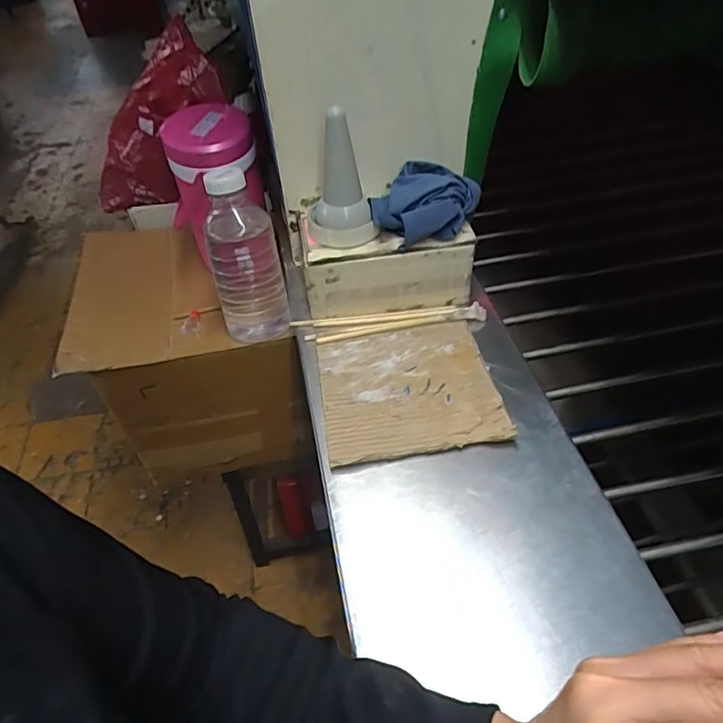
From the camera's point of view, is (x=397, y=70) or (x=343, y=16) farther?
(x=397, y=70)

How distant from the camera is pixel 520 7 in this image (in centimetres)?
57.6

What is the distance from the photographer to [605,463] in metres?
0.841

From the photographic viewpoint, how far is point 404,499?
479mm

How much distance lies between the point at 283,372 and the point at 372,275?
10.02 inches

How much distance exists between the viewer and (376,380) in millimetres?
573

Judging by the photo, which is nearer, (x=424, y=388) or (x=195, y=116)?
(x=424, y=388)

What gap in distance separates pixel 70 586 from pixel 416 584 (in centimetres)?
28.7

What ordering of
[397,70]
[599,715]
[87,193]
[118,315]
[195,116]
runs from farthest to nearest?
[87,193], [118,315], [195,116], [397,70], [599,715]

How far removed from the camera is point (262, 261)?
69.6cm

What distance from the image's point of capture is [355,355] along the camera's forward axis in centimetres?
60.3

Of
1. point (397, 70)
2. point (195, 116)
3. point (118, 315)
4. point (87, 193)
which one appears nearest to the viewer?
point (397, 70)

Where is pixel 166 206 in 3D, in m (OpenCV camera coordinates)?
(-0.338, -0.269, 0.946)

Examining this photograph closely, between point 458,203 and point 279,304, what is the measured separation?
0.290 meters

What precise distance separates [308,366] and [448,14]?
39.7cm

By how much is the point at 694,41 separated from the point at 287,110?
17.61 inches

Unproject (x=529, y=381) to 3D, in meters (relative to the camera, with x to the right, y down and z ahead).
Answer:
(0.178, 0.021, 0.575)

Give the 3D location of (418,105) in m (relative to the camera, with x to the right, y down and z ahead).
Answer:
(0.072, -0.323, 0.686)

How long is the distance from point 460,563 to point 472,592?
24 mm

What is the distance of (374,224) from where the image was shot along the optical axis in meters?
0.605

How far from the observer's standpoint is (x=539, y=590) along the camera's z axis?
418 millimetres

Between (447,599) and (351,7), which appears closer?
(447,599)

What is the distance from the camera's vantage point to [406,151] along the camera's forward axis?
2.446 feet
